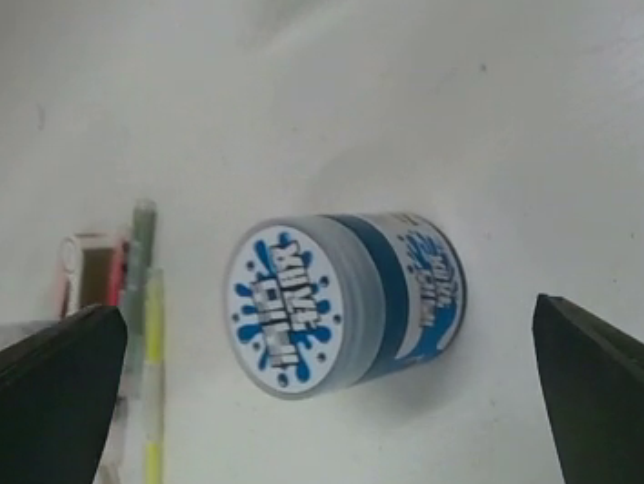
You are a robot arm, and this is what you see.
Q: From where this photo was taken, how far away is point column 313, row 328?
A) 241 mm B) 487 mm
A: A
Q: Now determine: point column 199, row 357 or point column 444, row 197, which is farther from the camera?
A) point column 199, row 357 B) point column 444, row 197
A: A
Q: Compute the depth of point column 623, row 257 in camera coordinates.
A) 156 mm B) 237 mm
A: B
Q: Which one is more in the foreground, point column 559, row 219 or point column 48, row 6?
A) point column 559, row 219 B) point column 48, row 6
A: A
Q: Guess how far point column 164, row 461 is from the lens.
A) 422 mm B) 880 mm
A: A
